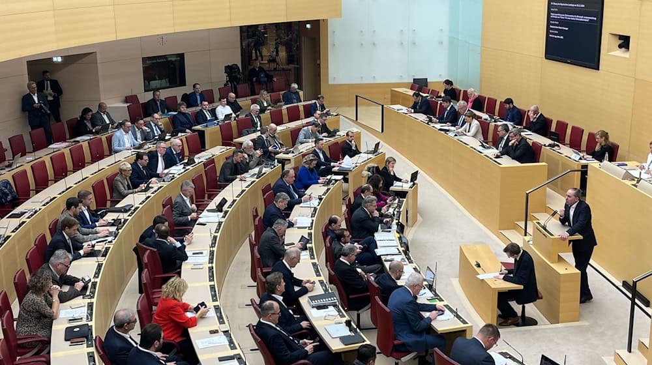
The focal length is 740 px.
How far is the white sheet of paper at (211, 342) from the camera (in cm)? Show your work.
Endpoints: (196, 344), (226, 338)
Real size ≈ 30.1 cm
Size in the image = sqrt((226 - 196)^2 + (344 - 338)^2) = 31 px
Depth = focal length * real size / size in the image = 740 * 30.1 / 31 = 718.5 cm
